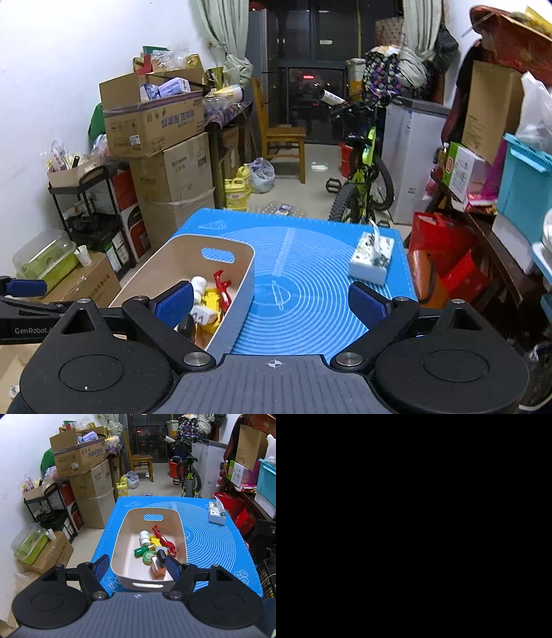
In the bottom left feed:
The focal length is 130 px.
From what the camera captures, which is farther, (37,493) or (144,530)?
(37,493)

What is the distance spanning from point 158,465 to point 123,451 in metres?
1.447

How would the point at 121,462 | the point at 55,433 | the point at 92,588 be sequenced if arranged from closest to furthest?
the point at 92,588 → the point at 55,433 → the point at 121,462

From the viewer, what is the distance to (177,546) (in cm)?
45.0

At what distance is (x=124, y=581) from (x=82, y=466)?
840 millimetres

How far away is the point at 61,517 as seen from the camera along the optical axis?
39.45 inches

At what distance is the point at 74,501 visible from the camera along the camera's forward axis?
44.85 inches

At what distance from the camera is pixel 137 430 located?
2503 millimetres

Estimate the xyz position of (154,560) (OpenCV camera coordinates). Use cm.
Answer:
(4.7, 10.3, 38.8)

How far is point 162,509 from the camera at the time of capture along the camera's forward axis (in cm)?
49.5

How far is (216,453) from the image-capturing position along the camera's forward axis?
1.171 meters

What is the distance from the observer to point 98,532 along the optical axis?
4.134ft

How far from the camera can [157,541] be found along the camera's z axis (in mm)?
492

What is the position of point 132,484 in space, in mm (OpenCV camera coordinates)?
(-88, -660, 1886)

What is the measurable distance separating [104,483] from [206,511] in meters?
0.933

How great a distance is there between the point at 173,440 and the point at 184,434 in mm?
715

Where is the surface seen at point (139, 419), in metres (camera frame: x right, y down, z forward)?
(0.003, -2.632, 2.293)

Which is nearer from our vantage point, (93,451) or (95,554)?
(95,554)

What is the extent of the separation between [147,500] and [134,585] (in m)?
0.559

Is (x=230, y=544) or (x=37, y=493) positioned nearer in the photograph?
(x=230, y=544)

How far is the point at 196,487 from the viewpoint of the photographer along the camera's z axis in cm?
163.9

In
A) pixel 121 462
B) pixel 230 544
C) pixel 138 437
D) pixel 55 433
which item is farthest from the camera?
pixel 138 437

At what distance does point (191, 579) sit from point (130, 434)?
3012 millimetres
